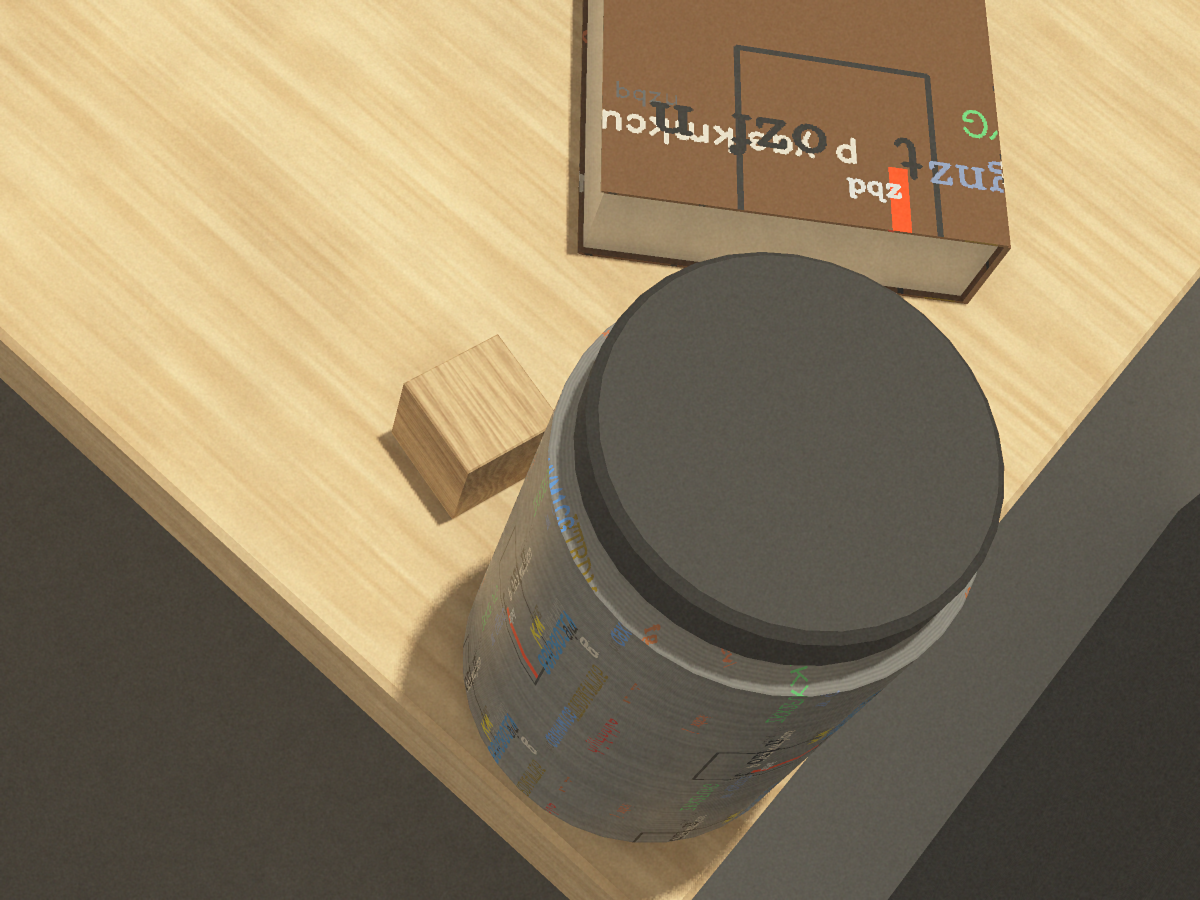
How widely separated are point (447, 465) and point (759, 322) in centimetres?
12.9

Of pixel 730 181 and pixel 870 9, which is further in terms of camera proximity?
pixel 870 9

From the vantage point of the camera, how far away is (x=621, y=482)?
0.32m

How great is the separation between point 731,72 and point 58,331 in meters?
0.20

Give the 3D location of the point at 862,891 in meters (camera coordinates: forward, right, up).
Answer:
(1.380, 0.202, -0.339)

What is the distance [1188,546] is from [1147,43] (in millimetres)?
879

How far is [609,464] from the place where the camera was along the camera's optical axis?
325 millimetres

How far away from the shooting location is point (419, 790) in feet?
4.40

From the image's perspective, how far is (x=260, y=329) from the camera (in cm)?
47.9

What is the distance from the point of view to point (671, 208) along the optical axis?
0.49 m

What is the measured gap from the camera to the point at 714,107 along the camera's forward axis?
0.50 m

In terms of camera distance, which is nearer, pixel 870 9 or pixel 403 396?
pixel 403 396

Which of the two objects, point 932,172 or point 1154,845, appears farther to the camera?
point 1154,845

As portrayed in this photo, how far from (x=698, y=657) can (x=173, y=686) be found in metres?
1.07

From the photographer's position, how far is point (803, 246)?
1.673ft

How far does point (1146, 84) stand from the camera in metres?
0.59

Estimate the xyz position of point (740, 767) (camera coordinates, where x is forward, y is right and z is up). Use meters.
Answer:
(0.378, 0.030, -0.067)
